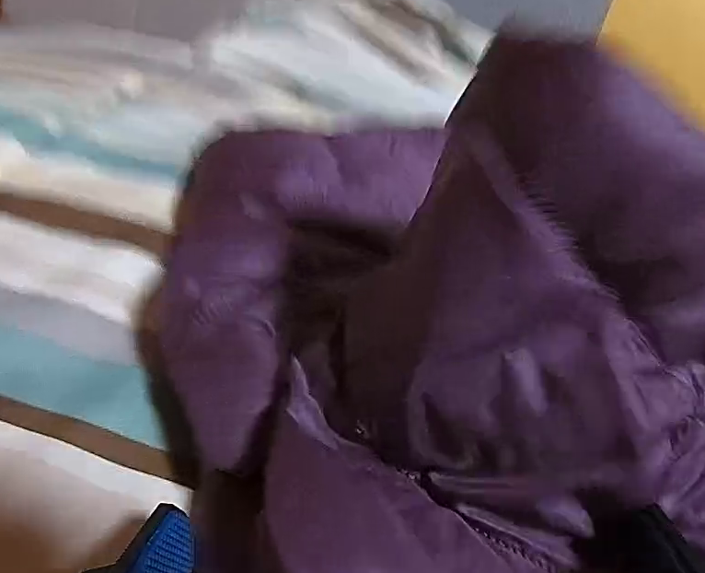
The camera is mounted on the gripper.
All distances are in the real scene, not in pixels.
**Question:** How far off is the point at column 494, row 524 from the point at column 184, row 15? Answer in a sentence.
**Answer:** It comes to 51.6in.

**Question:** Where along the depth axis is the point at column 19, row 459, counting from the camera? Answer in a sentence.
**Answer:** The depth is 4.9in.

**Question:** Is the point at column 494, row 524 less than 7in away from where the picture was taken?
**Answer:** yes

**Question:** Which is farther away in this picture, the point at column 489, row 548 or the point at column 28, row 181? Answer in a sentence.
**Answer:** That would be the point at column 28, row 181.

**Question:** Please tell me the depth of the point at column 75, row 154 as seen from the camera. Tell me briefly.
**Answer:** 9.1in.

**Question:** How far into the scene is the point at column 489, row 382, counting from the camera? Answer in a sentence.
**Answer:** The point at column 489, row 382 sits about 4.2in away.

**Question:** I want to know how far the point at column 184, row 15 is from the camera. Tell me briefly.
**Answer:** 45.3in from the camera.

